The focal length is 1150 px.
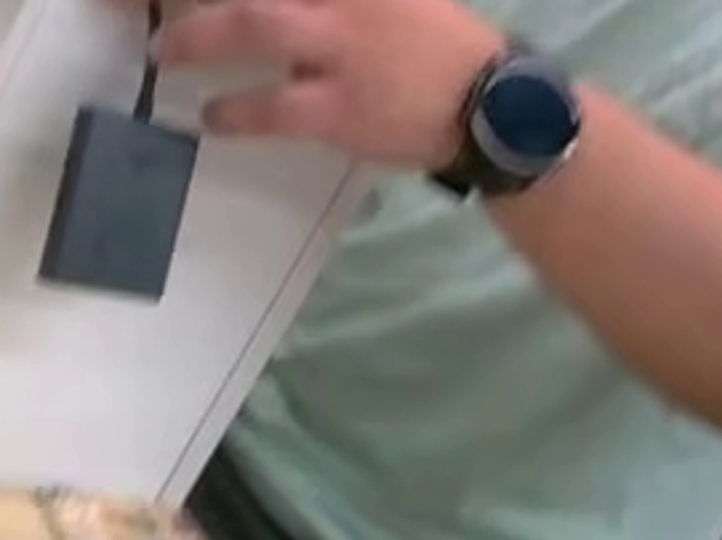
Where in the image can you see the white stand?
(35, 288)

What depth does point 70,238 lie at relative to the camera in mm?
422

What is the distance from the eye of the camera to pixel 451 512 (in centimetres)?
80.1

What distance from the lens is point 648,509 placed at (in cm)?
79.4

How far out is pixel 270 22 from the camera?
406 millimetres
